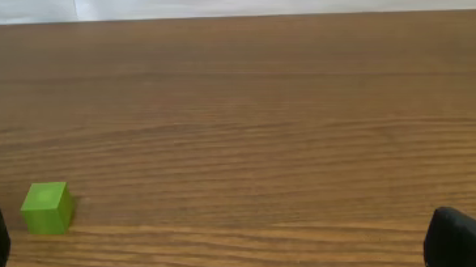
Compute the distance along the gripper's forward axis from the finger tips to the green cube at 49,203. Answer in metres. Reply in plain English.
The fingertips would draw level with the green cube at 49,203 after a forward move of 0.160 m.

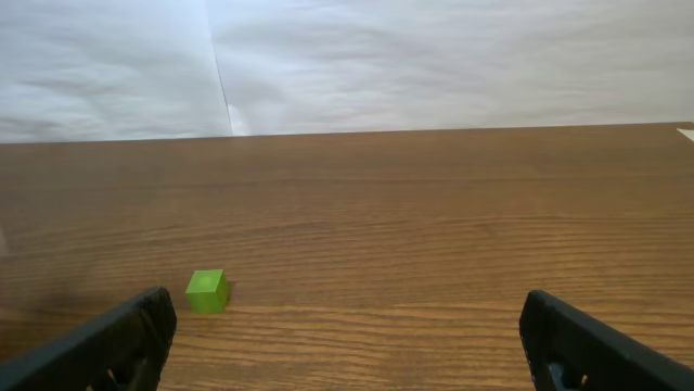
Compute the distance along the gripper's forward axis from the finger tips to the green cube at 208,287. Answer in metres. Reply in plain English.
The fingertips would draw level with the green cube at 208,287 after a forward move of 0.160 m.

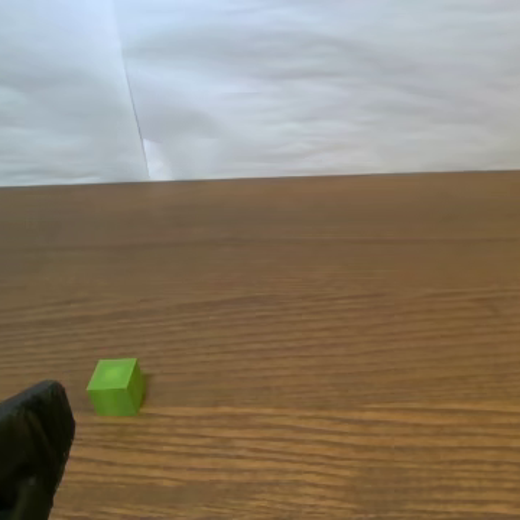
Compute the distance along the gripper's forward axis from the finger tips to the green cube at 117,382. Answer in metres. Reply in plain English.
The fingertips would draw level with the green cube at 117,382 after a forward move of 0.160 m.

